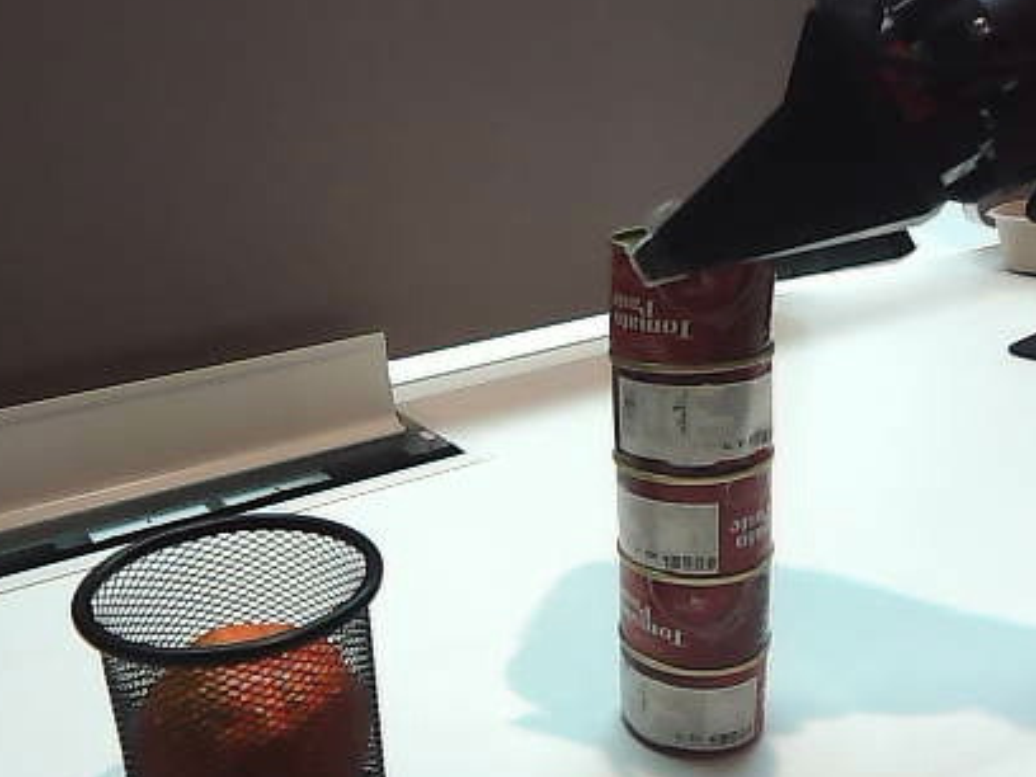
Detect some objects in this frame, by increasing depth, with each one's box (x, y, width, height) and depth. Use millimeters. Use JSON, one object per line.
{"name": "red tin can", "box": [609, 229, 165, 137], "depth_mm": 350}
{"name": "red tin can", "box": [612, 350, 160, 122], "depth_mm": 363}
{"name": "red tin can", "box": [617, 457, 155, 122], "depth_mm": 374}
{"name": "red tin can", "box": [620, 559, 149, 111], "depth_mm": 388}
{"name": "red tin can", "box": [620, 648, 147, 106], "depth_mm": 401}

